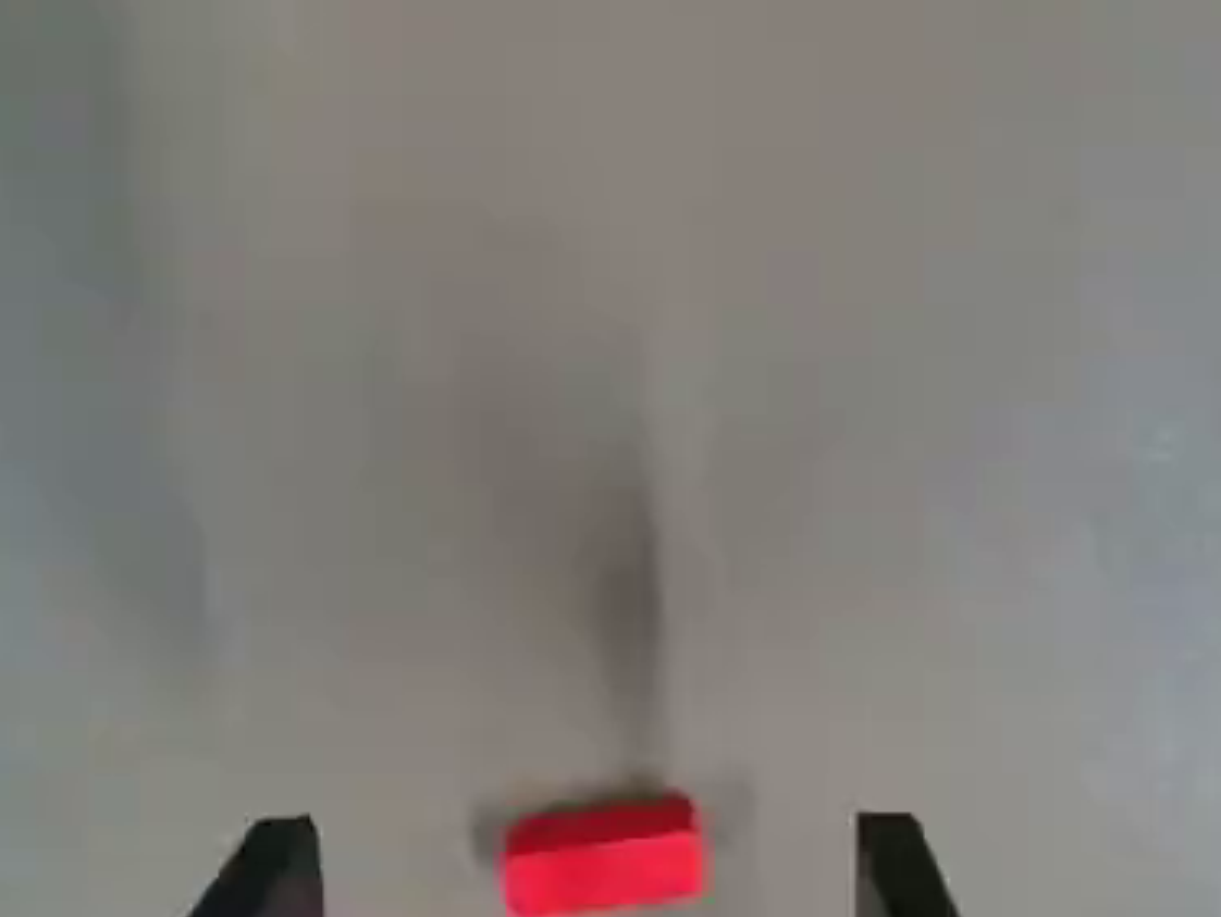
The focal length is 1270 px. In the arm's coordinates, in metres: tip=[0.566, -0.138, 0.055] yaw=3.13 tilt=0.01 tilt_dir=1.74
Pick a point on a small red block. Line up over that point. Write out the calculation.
Small red block: pixel (631, 850)
Spot straight below the gripper: (614, 718)
Gap right in the image: about 0.002 m
Gap up in the image: about -0.019 m
Image right, in the arm's axes = (cos(yaw), sin(yaw)) = (cos(3.13), sin(3.13)) = (-1.000, 0.012)
Image up, in the arm's axes = (-sin(yaw), cos(yaw)) = (-0.012, -1.000)
Move = gap right * image right + gap up * image up = 0.002 * (-1.000, 0.012) + (-0.019) * (-0.012, -1.000) = (-0.002, 0.019) m
Goal = tip + move = (0.566, -0.138) + (-0.002, 0.019) = (0.564, -0.119) m
Length of the move = sqrt((-0.002)^2 + 0.019^2) = 0.019 m
Already lined up (within 0.02 m)? 0.019 < 0.02, so yes
